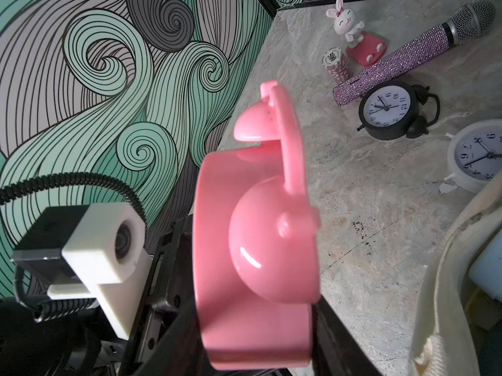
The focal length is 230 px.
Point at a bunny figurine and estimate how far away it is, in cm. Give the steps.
Pixel: (345, 26)
Endpoints: (334, 8), (361, 40)
Size in pixels = sqrt((361 - 334)^2 + (40 - 8)^2) = 42 px
Physical size: about 8.6 cm
Depth = focal length * physical size / size in pixels = 230 * 8.6 / 42 = 47.1 cm
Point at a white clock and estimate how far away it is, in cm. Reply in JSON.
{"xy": [490, 143], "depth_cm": 29.8}
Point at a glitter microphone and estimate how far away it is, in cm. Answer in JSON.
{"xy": [470, 23], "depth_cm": 33.7}
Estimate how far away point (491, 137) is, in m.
0.300
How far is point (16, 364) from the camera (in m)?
0.140
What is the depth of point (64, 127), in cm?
51.4
